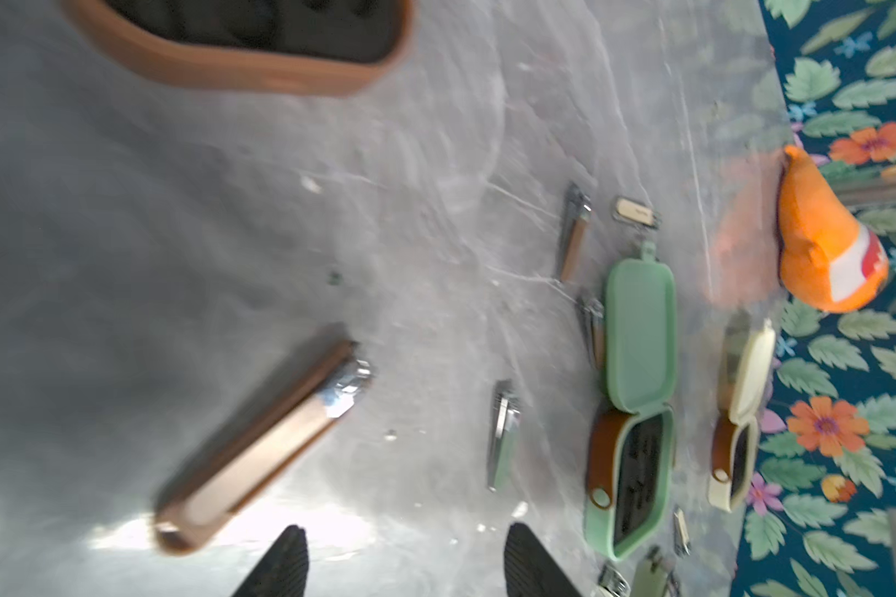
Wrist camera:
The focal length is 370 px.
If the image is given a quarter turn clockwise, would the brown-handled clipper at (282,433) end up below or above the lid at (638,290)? above
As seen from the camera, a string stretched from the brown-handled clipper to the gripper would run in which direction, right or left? right
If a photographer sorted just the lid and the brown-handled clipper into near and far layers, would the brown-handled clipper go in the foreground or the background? the foreground
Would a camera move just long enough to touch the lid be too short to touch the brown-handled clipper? no
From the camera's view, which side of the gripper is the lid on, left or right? right
